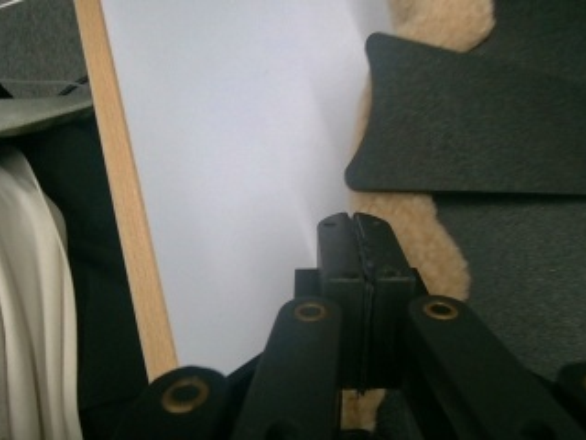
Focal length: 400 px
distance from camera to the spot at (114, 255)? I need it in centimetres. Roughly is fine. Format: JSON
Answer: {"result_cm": 21}
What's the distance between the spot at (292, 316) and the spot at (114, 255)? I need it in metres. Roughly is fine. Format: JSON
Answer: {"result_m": 0.17}
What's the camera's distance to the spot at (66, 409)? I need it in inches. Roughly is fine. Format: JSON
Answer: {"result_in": 7}
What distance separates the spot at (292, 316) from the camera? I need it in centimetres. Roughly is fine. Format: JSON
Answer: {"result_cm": 7}
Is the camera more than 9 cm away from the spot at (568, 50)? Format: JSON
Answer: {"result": true}
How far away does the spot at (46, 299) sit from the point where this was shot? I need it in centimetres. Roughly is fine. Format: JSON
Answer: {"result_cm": 20}
